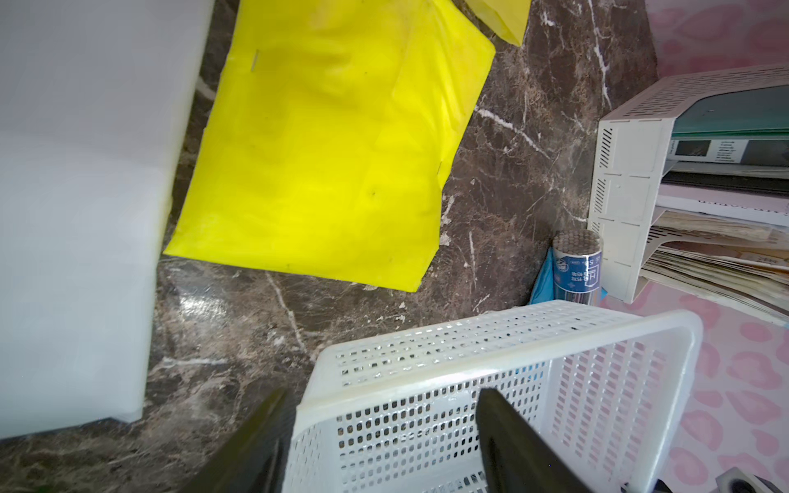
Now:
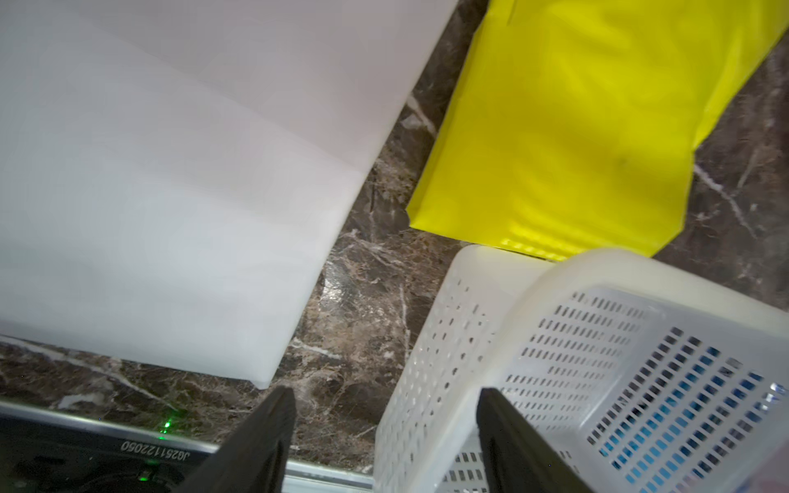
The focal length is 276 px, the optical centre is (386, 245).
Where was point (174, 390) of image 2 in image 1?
[19, 470]
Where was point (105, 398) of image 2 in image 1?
out of view
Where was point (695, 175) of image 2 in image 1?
[490, 119]
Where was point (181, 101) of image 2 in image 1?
out of view
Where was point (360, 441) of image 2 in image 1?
hidden
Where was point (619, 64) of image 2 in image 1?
[377, 38]
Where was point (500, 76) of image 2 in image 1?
[275, 59]
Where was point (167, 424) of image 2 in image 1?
out of view
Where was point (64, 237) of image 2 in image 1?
out of view
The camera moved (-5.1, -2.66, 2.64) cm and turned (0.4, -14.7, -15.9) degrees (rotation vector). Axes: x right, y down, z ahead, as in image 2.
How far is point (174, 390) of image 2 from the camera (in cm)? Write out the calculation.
Match in image 1: (19, 470)
Lens distortion: small, but non-square pixels can throw off triangulation
Depth ≈ 19.7 cm
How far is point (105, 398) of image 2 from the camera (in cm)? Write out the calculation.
Match in image 1: out of view, so can't triangulate
Depth ≈ 18.6 cm
